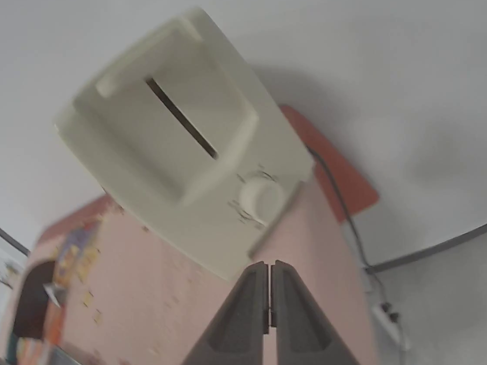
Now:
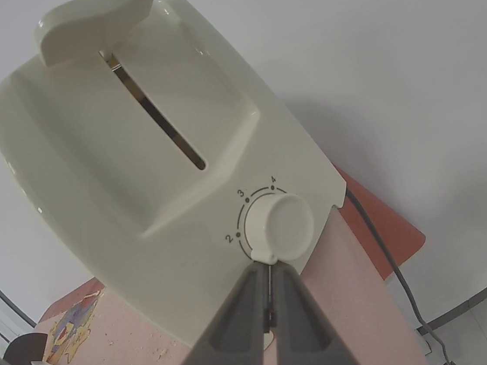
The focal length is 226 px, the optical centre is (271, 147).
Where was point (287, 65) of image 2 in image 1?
[288, 37]
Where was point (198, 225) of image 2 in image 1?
[221, 186]
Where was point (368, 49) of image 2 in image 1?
[362, 36]
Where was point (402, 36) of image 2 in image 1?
[396, 30]
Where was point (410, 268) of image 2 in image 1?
[361, 218]
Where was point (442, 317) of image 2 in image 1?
[385, 264]
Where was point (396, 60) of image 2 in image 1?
[384, 50]
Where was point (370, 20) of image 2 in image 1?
[370, 11]
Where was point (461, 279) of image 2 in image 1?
[405, 235]
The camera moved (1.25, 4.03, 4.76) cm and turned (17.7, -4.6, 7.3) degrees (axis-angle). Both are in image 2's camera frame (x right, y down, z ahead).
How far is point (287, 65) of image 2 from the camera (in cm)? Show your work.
Same point in image 1: (288, 37)
Lens distortion: too large to triangulate
Depth by eye ≈ 25.1 cm
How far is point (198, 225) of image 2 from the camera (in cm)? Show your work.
Same point in image 1: (221, 186)
Lens distortion: small
Corrected for the turn = (221, 186) rotated by (-17.7, 4.6, -7.3) degrees = (246, 269)
Disparity in x = 246 - 198 = 48 px
Pixels from centre = 246 - 271 = -25 px
Depth = (focal length × move right - pixels from centre × move ahead) / disparity = (226 × 1.25 - (-25) × 4.76) / 48 = (282.5 - (-119)) / 48 = 401.5 / 48 = 8.4 cm
